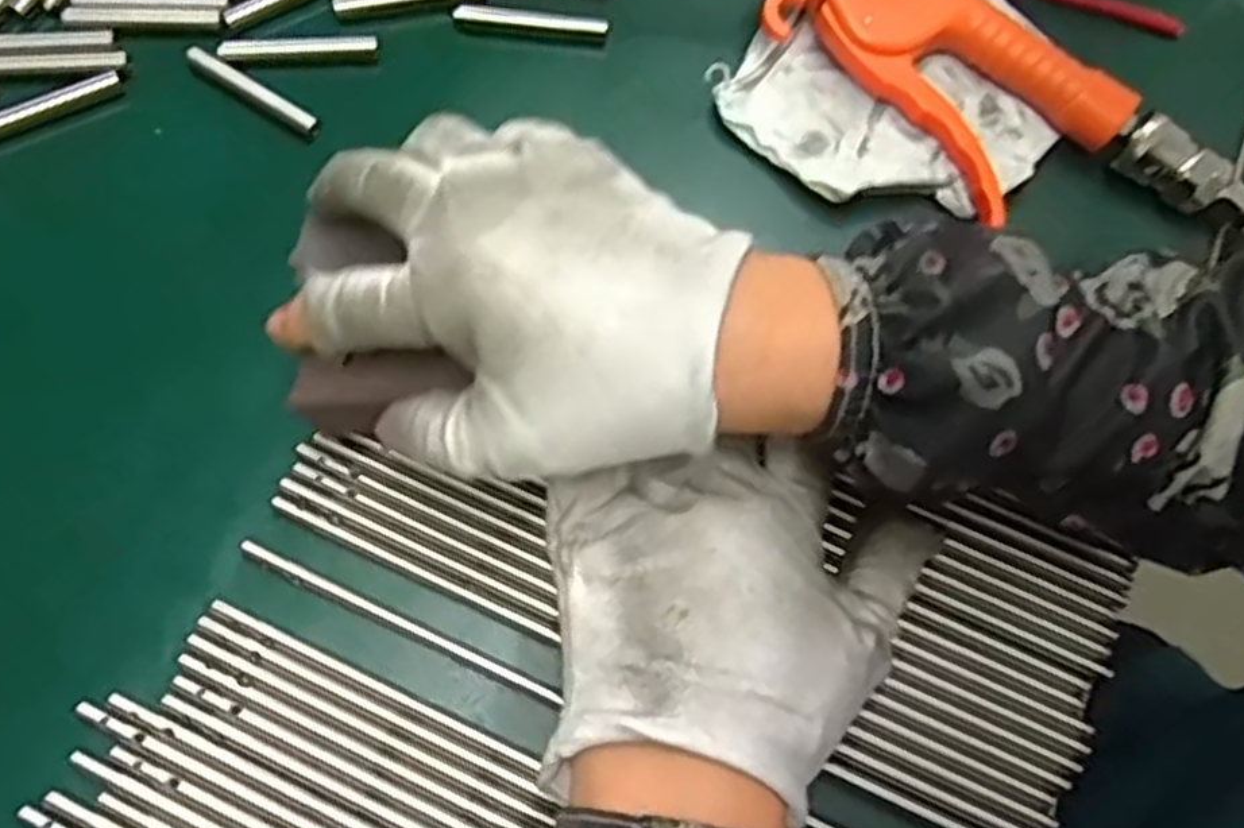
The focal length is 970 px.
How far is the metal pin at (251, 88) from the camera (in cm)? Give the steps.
Edges: (186, 51), (316, 133)
Actual span ≈ 5.6 cm
Span in the image = sqrt((316 - 186)^2 + (133 - 51)^2) = 154 px
Depth = focal length * actual span / span in the image = 970 * 5.6 / 154 = 35.3 cm
